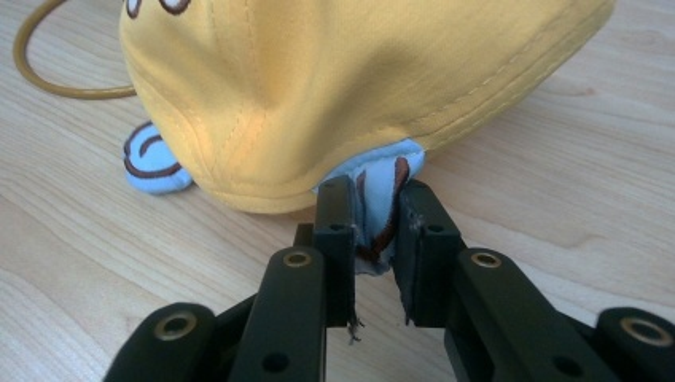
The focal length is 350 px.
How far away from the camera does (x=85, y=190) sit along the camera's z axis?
0.172 metres

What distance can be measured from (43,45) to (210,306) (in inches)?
9.17

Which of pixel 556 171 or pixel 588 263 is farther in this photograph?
pixel 556 171

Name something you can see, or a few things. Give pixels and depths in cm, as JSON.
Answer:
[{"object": "yellow cap", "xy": [358, 88], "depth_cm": 10.7}]

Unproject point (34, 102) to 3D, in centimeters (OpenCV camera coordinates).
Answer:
(-18.2, -5.3, 20.7)

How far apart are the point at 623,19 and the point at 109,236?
340 millimetres

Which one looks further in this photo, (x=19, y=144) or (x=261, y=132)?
(x=19, y=144)

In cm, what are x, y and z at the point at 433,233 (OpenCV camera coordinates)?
(2.1, 0.9, 7.5)

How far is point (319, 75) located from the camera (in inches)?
4.20

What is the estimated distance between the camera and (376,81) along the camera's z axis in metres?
0.106

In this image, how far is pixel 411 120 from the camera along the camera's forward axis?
95 mm

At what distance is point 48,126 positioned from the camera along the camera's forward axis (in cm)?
19.6

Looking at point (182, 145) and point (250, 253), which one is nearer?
point (182, 145)

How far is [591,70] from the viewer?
20.9cm

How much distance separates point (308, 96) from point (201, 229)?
8.7 cm

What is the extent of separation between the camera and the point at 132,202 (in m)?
0.168

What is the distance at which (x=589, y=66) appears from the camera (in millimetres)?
212

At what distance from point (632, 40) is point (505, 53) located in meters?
0.195
